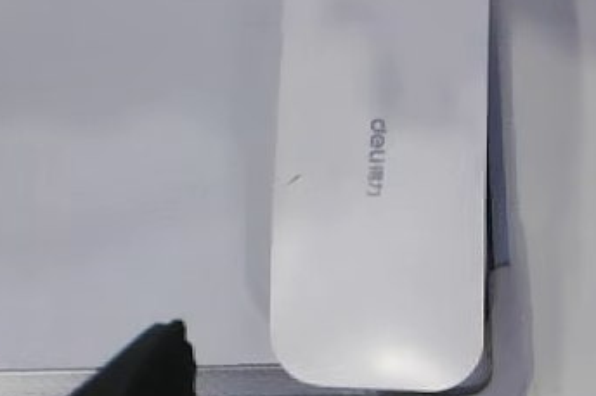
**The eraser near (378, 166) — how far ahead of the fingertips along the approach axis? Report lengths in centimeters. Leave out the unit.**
12.0

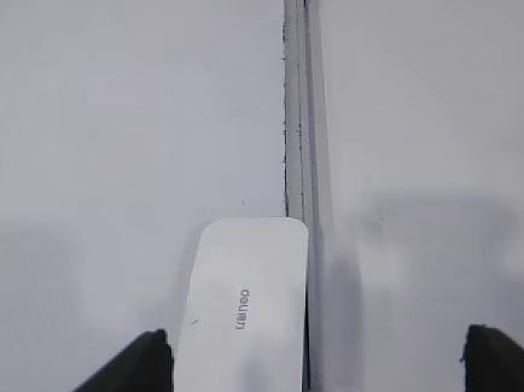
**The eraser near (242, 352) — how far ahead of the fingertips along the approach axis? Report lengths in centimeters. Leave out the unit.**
13.4

